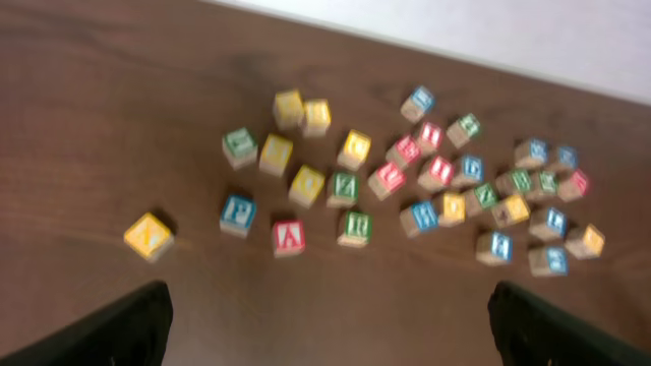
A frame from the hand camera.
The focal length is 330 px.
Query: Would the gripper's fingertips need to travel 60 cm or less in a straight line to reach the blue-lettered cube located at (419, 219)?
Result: Yes
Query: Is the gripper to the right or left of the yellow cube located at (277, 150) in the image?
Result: Right
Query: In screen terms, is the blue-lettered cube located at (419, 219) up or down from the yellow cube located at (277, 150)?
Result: Down
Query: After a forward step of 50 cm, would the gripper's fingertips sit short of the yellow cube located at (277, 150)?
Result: No
